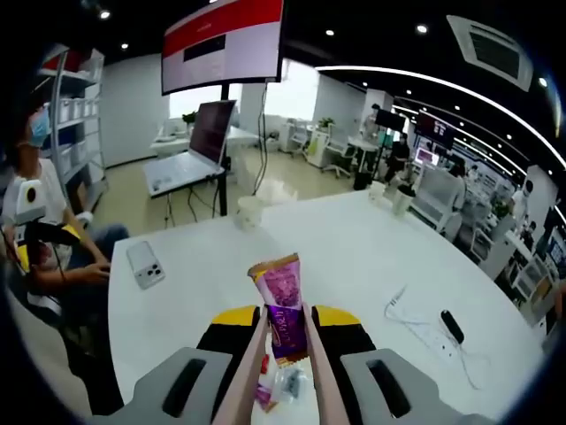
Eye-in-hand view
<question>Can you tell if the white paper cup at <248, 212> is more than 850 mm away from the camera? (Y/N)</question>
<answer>N</answer>
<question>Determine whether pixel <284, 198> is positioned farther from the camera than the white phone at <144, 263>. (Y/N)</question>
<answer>Y</answer>
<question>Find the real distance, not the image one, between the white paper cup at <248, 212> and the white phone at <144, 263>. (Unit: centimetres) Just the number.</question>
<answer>30.4</answer>
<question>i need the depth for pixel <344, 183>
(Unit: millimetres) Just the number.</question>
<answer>3305</answer>
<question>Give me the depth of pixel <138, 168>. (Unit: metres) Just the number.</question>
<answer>2.876</answer>
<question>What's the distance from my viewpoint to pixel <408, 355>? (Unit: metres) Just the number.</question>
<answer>0.244</answer>
